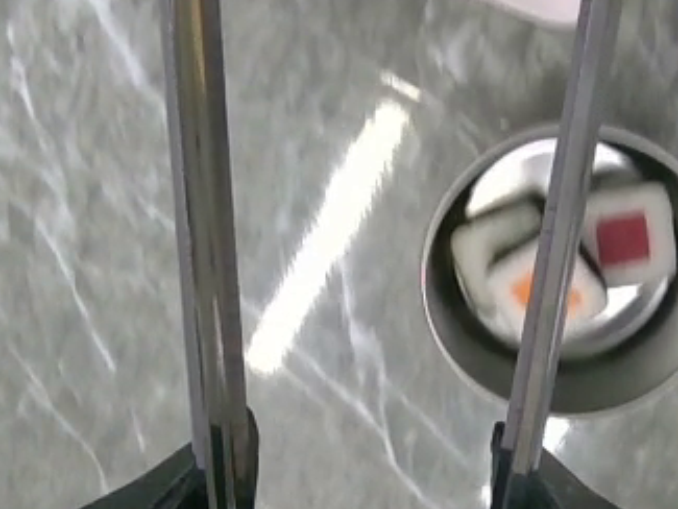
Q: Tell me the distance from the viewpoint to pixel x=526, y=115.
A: Roughly 35.9cm.
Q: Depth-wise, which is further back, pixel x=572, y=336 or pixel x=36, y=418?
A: Pixel x=36, y=418.
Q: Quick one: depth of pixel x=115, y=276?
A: Roughly 41.4cm.
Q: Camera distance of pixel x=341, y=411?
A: Roughly 40.5cm.
